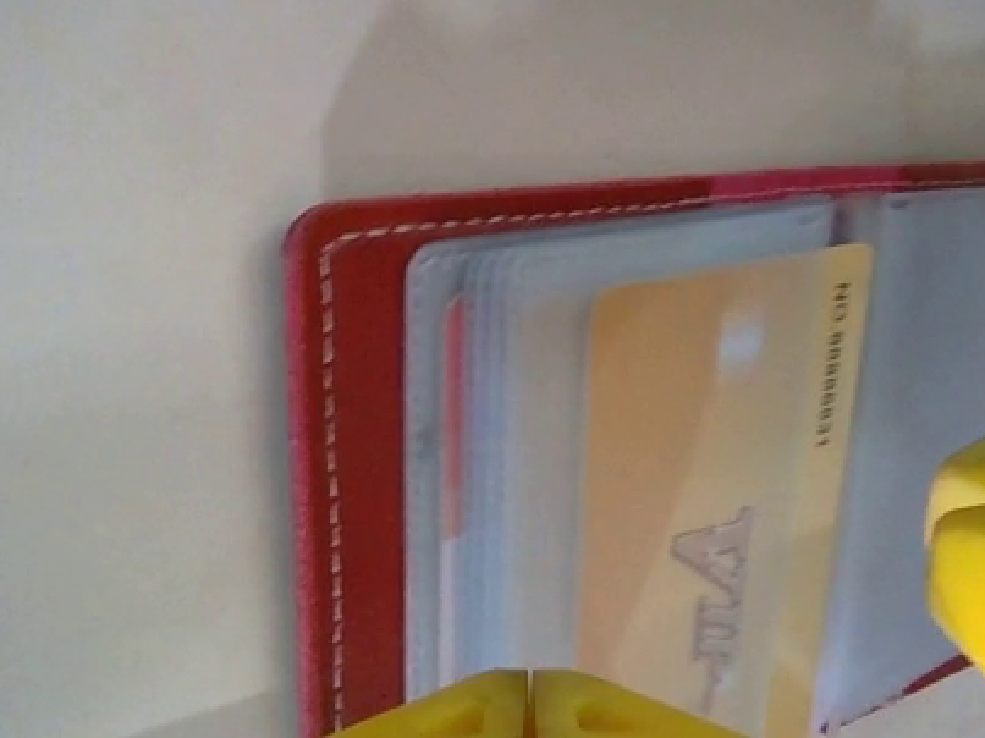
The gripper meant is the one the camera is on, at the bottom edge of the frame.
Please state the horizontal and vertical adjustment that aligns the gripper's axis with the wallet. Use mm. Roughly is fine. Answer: 2 mm right and 21 mm up
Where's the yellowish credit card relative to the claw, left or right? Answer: right
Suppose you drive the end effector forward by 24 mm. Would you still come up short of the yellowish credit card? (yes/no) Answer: yes
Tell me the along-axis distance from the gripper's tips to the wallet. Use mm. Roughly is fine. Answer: 32 mm
